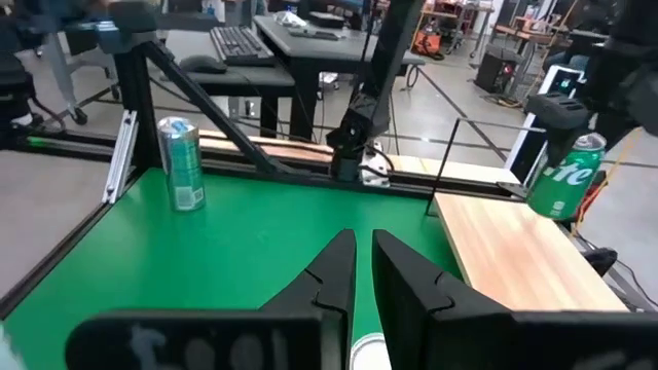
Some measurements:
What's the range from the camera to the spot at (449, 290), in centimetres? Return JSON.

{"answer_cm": 6.6}

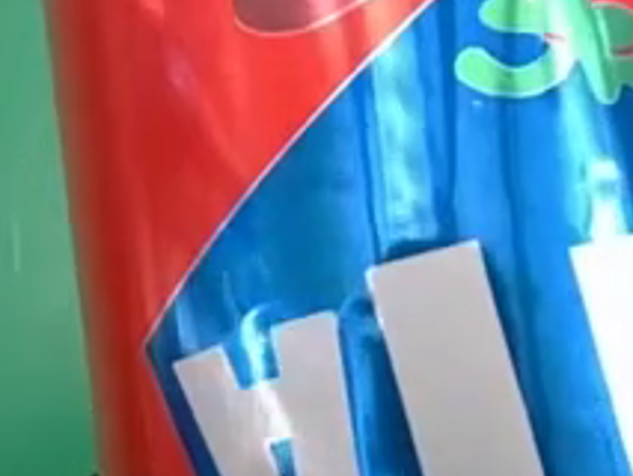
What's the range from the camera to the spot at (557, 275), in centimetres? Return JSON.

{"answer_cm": 6.7}

